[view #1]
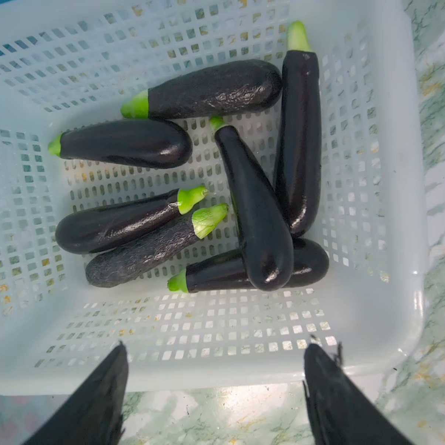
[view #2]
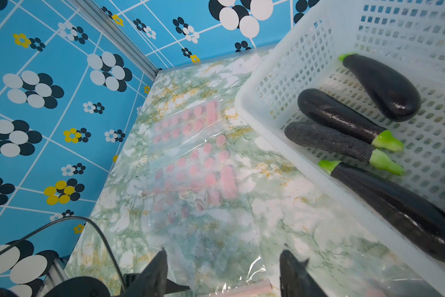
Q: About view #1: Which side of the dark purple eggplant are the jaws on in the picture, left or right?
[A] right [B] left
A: [B]
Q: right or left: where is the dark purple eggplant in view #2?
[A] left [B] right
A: [B]
